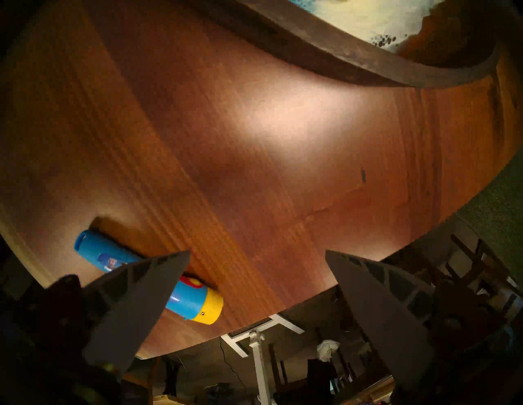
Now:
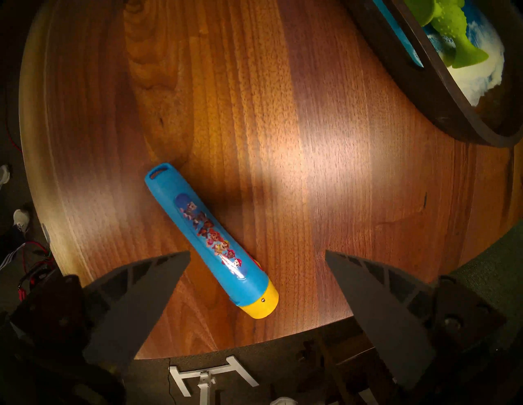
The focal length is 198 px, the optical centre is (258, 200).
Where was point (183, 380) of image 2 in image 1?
[237, 343]
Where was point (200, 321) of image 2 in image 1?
[180, 324]
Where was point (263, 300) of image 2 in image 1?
[203, 313]
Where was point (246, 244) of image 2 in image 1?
hidden
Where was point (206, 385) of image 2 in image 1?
[256, 344]
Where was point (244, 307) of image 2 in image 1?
[193, 319]
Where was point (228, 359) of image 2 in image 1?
[270, 315]
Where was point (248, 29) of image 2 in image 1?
[87, 86]
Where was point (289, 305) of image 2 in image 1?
[249, 300]
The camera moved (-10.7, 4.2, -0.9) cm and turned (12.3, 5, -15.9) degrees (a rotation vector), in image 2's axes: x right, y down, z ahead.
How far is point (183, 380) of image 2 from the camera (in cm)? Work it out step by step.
In image 1: (237, 343)
Lens distortion: too large to triangulate
Estimated depth ~ 126.8 cm
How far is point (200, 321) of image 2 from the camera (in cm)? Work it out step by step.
In image 1: (180, 324)
Lens distortion: too large to triangulate
Estimated depth ~ 20.5 cm
